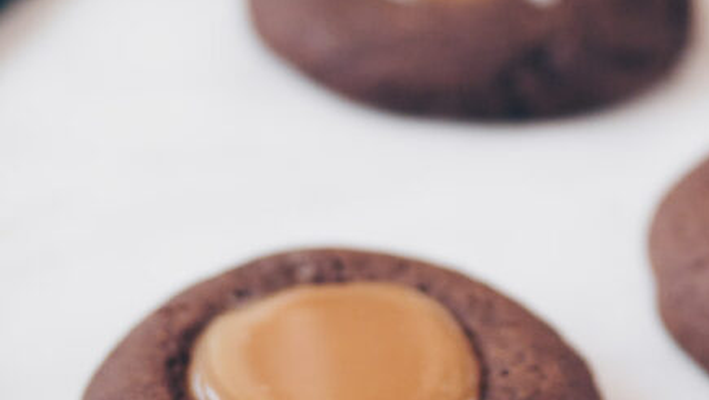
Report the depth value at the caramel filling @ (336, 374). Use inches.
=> Somewhere near 11.7 in.
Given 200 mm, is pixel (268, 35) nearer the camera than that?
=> nope
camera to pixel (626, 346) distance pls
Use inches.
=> 12.9 in or so.
